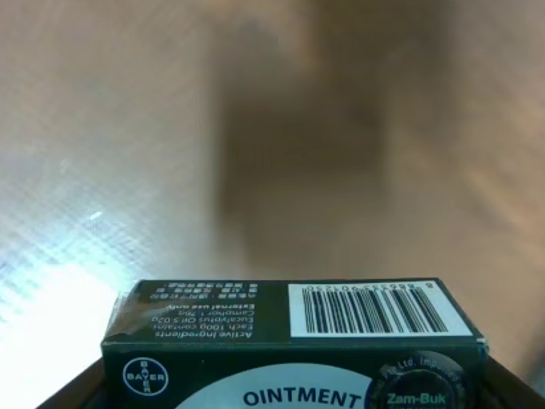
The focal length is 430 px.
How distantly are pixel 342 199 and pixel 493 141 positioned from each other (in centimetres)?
8.3

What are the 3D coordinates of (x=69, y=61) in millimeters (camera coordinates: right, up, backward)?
(-83, 58, -177)

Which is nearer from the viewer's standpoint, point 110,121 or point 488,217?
point 110,121

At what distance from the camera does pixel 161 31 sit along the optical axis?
0.595ft

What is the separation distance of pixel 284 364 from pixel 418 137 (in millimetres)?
164

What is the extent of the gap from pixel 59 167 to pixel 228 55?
3.37 inches

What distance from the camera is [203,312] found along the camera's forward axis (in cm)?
7.5

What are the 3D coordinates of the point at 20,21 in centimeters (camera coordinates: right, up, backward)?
(-10.0, 7.3, -17.3)

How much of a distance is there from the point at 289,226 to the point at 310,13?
0.095 m

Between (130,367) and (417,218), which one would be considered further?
(417,218)

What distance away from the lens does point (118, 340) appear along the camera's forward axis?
0.069 meters

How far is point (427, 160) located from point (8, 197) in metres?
0.186

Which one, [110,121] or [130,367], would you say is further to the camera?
[110,121]

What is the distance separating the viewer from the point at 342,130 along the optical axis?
198 mm

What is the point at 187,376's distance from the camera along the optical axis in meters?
0.069

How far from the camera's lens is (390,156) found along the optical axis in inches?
8.01

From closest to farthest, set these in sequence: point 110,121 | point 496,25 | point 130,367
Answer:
point 130,367, point 110,121, point 496,25

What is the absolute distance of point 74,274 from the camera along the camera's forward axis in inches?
7.28

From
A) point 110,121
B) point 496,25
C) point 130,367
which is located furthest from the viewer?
point 496,25

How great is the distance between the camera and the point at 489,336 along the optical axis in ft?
0.727

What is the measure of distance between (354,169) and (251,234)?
0.057m

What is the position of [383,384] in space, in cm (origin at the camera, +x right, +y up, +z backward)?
(1.8, -2.8, -6.7)

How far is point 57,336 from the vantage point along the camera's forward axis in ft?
0.610
